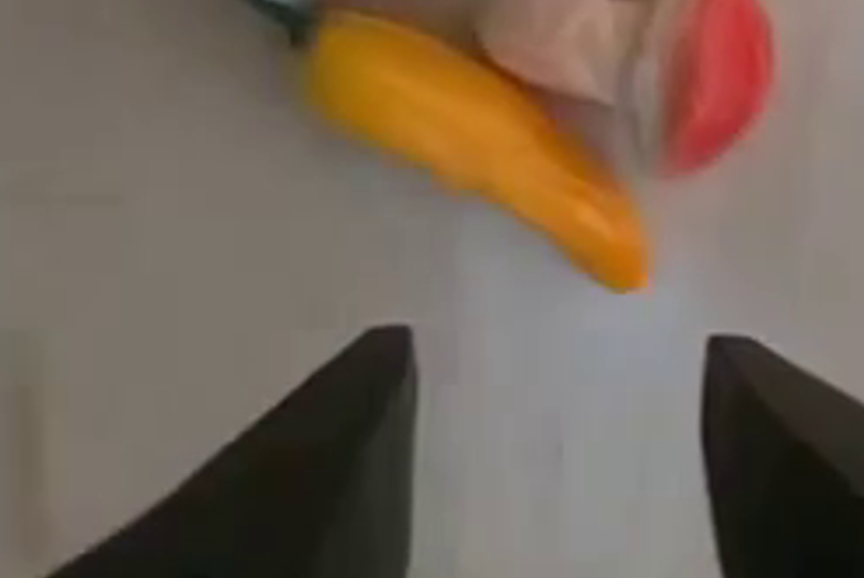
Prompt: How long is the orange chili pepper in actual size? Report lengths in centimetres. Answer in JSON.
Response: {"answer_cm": 4.7}

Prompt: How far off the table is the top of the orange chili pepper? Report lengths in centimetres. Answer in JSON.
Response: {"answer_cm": 1.6}

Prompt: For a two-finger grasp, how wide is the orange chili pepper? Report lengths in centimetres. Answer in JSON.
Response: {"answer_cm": 1.4}

